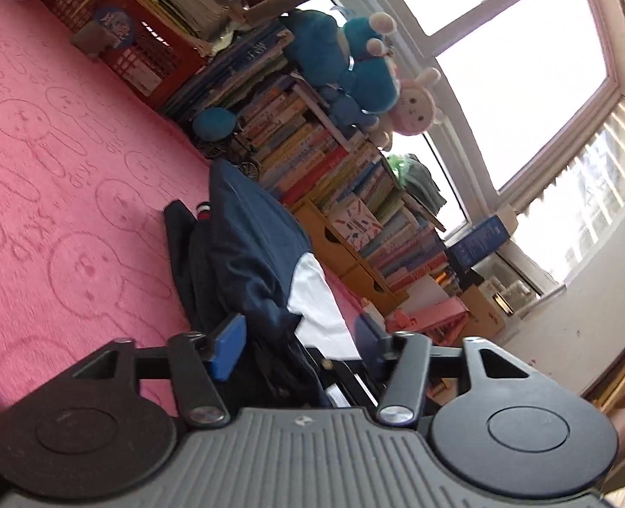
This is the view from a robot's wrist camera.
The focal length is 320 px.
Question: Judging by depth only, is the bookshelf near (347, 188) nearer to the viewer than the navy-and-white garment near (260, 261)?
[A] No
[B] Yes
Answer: [A]

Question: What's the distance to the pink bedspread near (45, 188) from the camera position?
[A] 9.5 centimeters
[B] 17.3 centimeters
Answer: [B]

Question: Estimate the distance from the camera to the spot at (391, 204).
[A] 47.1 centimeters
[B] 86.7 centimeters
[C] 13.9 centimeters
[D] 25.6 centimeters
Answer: [B]

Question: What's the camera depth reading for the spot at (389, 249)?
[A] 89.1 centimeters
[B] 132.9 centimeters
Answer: [A]

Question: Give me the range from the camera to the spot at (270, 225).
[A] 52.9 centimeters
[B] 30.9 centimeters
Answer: [B]

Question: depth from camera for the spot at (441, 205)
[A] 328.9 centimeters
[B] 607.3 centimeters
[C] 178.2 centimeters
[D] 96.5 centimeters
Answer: [D]

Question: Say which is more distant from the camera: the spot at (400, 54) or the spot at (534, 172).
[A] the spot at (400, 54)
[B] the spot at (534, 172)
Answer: [B]

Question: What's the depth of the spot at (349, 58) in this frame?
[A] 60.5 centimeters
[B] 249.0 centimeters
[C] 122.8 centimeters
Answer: [A]

